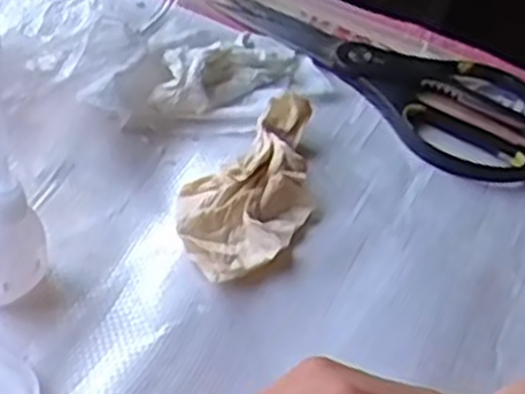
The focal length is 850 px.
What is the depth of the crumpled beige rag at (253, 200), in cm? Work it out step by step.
Edge pixels: (180, 239), (311, 109)
Actual span ≈ 9.0 cm
Span in pixels = √((311 − 180)² + (239 − 109)²) = 185 px
Depth = focal length × actual span ÷ span in pixels = 850 × 9.0 ÷ 185 = 41.4 cm
